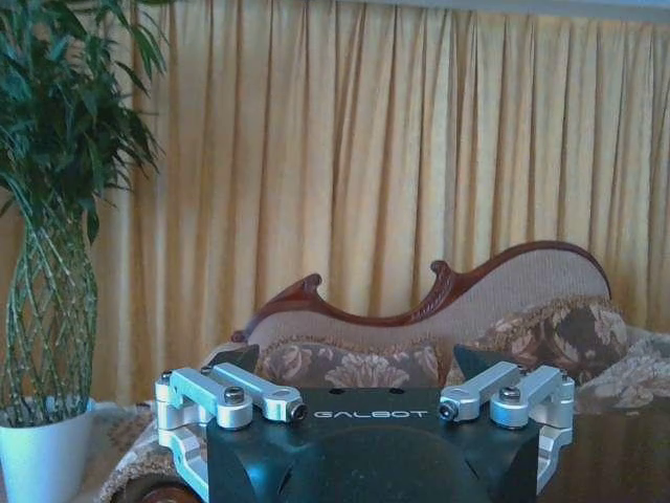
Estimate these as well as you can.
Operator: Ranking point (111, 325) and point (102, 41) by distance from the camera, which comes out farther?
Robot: point (111, 325)
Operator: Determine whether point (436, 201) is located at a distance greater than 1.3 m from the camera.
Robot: Yes.
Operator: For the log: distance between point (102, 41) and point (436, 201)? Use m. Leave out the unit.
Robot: 1.74
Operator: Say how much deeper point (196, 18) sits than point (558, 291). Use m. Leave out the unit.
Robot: 0.43
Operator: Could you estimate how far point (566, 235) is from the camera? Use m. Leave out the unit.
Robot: 2.41
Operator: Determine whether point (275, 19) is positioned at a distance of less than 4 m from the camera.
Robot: Yes.
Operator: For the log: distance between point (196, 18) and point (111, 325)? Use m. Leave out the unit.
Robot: 1.72
